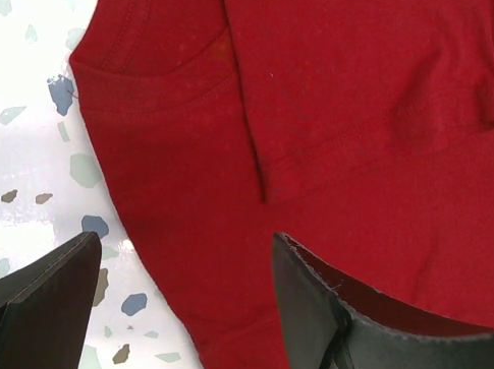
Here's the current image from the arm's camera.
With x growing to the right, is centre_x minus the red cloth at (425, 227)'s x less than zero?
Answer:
yes
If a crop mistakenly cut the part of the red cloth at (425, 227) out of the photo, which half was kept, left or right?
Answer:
left
